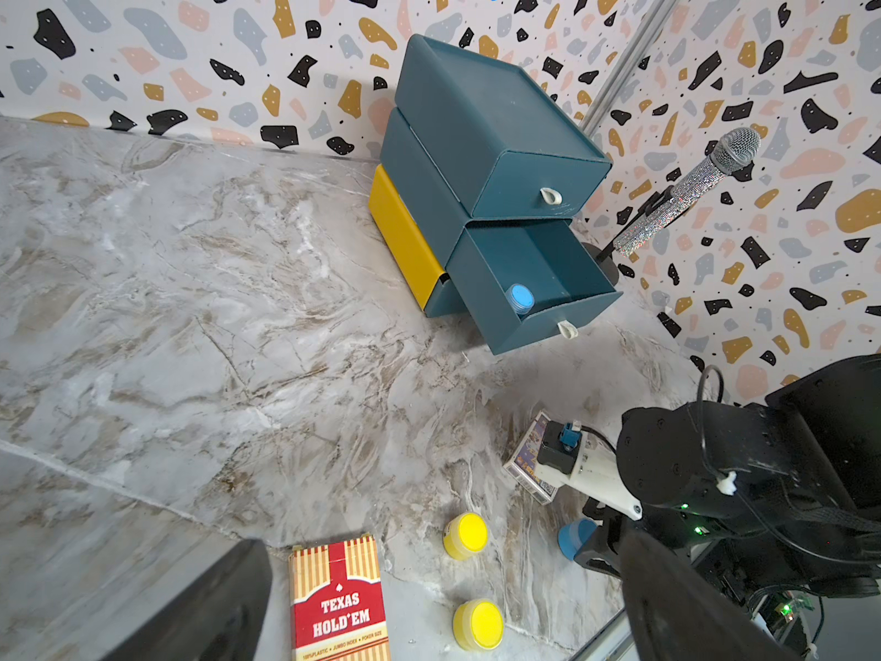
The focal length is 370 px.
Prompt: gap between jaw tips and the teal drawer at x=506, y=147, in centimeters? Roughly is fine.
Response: 33 cm.

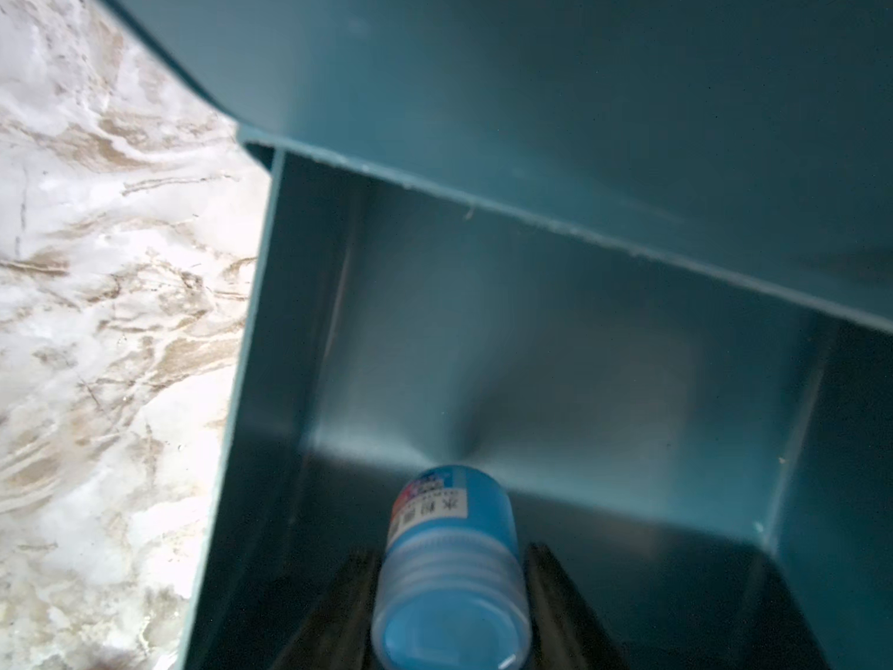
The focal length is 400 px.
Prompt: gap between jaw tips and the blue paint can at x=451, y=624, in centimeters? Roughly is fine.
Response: 2 cm.

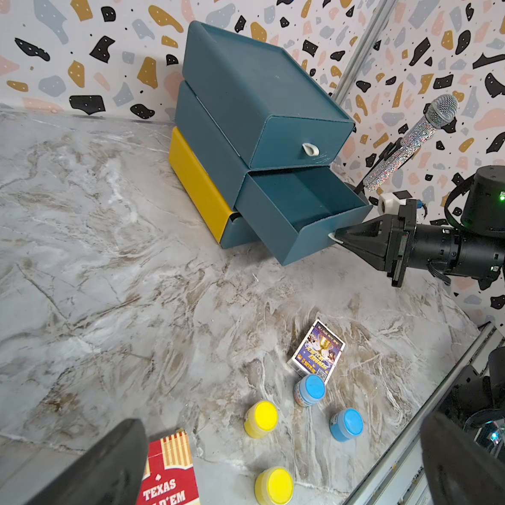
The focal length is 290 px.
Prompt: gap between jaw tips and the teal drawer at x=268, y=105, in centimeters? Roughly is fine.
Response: 33 cm.

